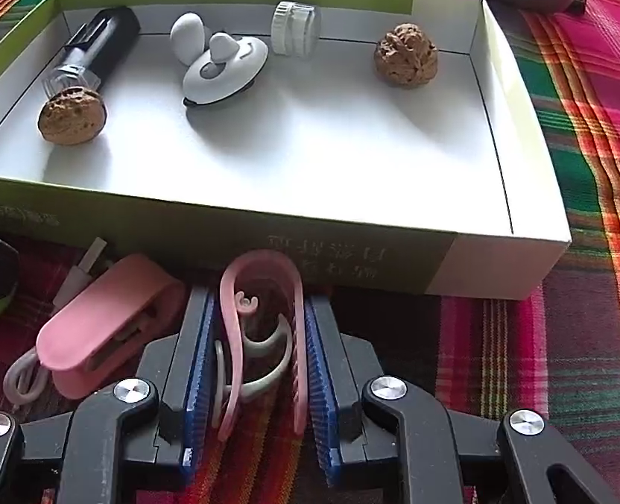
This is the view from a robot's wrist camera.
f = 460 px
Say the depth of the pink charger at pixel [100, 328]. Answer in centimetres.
11.3

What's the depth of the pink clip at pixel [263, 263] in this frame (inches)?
4.7

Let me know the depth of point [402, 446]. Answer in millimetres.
71

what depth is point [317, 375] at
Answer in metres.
0.091

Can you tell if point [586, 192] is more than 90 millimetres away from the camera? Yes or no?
yes

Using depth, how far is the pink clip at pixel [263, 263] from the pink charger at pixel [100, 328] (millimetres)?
47

